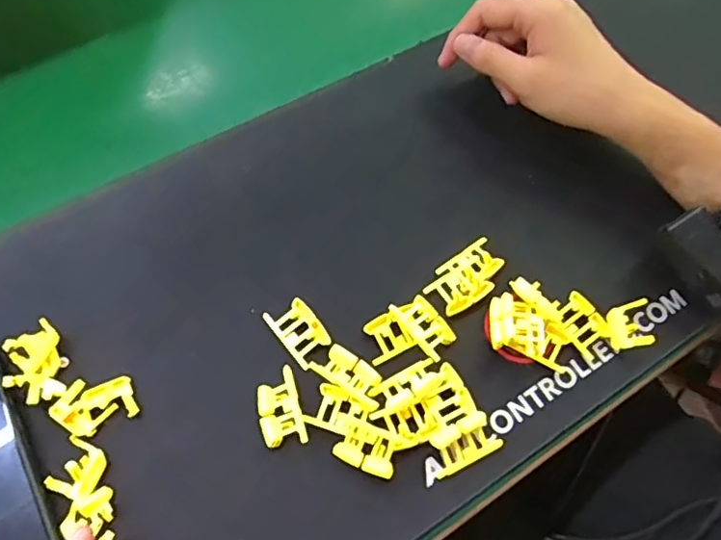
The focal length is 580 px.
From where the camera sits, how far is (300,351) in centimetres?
36.1

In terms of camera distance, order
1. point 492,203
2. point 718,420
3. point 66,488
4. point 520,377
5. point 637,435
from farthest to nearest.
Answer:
point 718,420 > point 637,435 > point 492,203 > point 520,377 > point 66,488

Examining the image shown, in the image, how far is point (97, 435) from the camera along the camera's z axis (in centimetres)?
33.6

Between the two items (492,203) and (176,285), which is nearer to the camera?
(176,285)

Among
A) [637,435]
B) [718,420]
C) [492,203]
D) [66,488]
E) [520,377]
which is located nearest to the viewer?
[66,488]

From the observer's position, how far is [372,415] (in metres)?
0.346

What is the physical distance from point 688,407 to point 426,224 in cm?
102.0

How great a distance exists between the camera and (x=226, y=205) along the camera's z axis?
1.324ft

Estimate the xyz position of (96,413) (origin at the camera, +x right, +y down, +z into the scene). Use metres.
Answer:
(-0.153, 0.083, 0.339)

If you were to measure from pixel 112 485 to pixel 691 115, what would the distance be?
1.394 feet

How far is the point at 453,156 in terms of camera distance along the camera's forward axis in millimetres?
432

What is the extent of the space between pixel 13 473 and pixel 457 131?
1.178 feet

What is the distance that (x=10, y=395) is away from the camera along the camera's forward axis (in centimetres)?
33.2

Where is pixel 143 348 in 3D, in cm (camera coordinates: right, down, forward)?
(-13.3, 4.8, 35.8)

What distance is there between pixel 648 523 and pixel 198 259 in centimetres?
38.3

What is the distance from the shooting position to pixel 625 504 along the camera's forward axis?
452mm

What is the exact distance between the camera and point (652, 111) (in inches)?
15.12

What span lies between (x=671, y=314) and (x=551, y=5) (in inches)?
8.79

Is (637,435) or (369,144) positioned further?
(637,435)

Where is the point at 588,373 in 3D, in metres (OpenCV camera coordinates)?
(0.146, 0.067, 0.375)

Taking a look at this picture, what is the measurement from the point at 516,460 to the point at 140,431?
222mm

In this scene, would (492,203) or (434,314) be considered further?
(492,203)

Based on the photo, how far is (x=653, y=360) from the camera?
38.0cm
